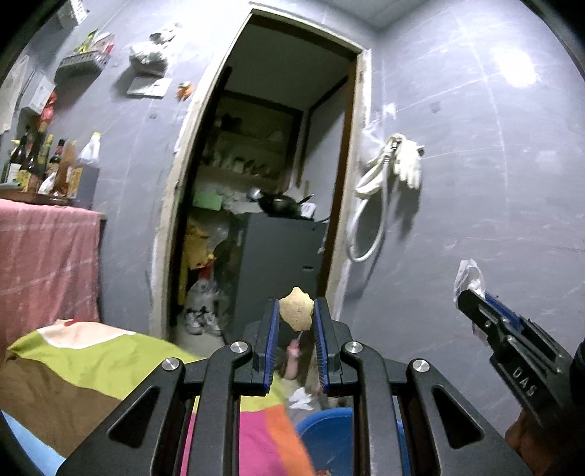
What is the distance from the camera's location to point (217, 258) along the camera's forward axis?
1.684 m

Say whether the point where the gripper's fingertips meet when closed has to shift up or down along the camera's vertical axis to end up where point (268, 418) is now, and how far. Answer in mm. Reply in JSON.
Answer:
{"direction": "down", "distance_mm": 195}

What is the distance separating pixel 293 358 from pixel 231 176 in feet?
5.243

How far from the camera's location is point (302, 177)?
6.245ft

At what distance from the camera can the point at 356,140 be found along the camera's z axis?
91.8 cm

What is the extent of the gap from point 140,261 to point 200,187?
133.8 centimetres

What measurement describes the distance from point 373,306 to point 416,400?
897 mm

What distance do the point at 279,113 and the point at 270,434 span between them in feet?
7.942

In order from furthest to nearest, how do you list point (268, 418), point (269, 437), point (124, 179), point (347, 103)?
point (347, 103)
point (124, 179)
point (268, 418)
point (269, 437)

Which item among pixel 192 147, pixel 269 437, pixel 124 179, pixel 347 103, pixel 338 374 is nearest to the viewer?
pixel 338 374

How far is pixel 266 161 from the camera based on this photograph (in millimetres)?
2031

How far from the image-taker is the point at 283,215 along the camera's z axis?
1.417 metres

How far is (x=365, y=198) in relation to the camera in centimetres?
81.3

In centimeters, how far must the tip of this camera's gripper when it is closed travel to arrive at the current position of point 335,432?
46.2

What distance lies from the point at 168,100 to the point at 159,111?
5.7cm

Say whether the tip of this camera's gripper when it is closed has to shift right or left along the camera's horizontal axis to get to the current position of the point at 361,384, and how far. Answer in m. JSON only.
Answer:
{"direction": "right", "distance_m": 0.023}

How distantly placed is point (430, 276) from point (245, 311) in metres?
0.920

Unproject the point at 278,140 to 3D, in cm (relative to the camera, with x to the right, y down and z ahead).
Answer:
(-15.1, -105.2, 203.2)

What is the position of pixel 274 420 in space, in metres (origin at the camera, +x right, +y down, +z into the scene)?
(-0.026, 0.230, 0.232)

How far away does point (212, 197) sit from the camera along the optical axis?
177.4 centimetres

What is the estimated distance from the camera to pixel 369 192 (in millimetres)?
799

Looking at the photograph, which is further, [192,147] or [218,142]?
[218,142]

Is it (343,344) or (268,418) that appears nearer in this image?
(343,344)

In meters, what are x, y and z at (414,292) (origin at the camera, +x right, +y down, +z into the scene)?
(0.421, 0.157, 0.696)

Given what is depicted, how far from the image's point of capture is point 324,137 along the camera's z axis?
162.5 centimetres

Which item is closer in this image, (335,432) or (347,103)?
(335,432)

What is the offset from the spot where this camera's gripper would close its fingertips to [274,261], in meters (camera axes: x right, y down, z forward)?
(-0.104, 0.041, 1.075)
